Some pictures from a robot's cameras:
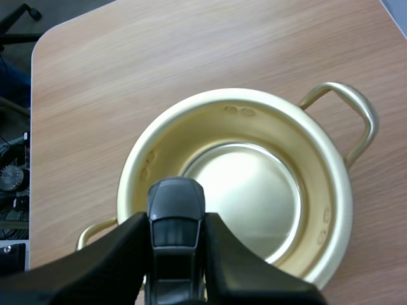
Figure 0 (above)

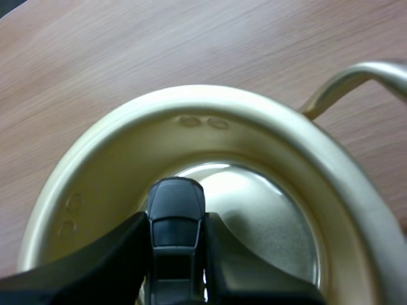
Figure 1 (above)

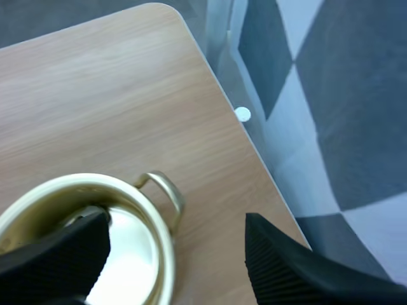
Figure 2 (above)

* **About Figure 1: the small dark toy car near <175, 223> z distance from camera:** 104 mm
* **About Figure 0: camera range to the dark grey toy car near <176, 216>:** 105 mm
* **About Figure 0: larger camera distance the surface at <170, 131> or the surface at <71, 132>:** the surface at <71, 132>
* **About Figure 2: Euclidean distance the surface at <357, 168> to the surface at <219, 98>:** 189 mm
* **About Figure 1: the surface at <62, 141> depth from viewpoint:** 227 mm
